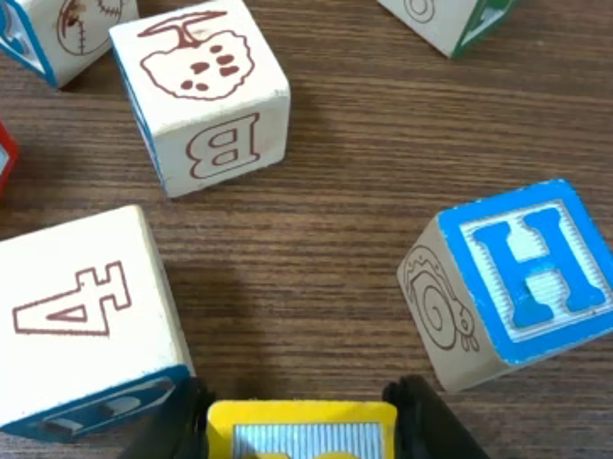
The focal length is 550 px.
Input: With the white cube at (x=201, y=73) as the reference, is the brown drawing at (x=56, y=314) to its left or right in the image?
a: left b: right
Output: a
Input: From what you can see on screen, is the white cube at (x=201, y=73) up or down from the brown drawing?
a: down b: up
Output: b
Input: is the white cube at (x=201, y=73) more than 8 centimeters across
a: No b: Yes
Output: a
